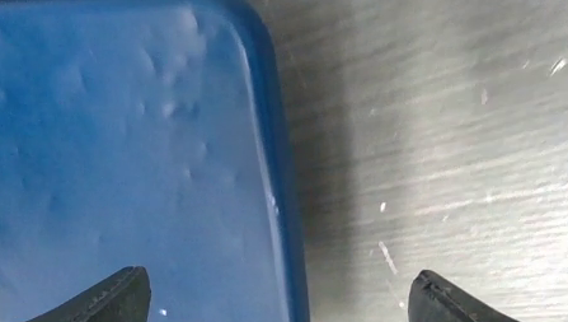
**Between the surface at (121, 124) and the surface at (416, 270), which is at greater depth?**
The surface at (416, 270)

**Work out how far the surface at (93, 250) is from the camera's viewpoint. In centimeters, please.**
23.5 cm

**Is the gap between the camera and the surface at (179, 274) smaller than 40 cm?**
Yes

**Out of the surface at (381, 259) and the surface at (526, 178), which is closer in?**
The surface at (526, 178)

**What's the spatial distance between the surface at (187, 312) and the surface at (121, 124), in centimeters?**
8.2 cm

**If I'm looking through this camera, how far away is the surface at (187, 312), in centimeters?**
22.5 cm

